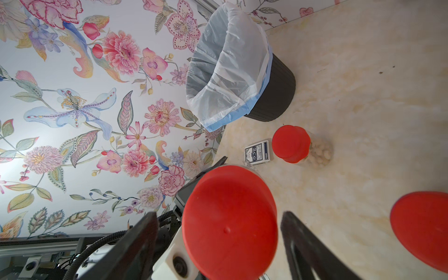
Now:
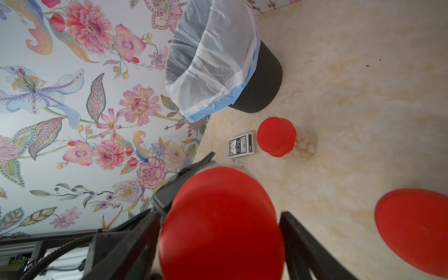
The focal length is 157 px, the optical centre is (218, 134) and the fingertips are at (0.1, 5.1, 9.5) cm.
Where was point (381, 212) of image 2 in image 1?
[395, 214]
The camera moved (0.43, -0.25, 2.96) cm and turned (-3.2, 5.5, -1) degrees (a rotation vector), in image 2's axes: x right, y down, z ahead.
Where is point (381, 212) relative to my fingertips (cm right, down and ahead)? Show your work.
Same point in image 1: (395, 214)
Lens distortion: small
Corrected for the turn = (395, 214) rotated by (3.2, -5.5, 1) degrees = (359, 199)
Disparity in x = 359 - 381 = -22 px
Pixels from centre = 359 - 218 = 141 px
Depth = (focal length * move right - pixels from centre * move ahead) / disparity = (157 * 0.43 - 141 * 2.96) / (-22) = (67.51 - 417.36) / (-22) = -349.85 / (-22) = 15.9 cm
Right of the camera ≈ 16.5 cm
Down from the camera ≈ 7.5 cm
Offset = (right, down, depth) - fingertips = (16.5, 7.5, 15.9) - (0.1, 5.1, 9.5) = (16.4, 2.4, 6.4) cm
Would the fingertips close on that exact spot? no
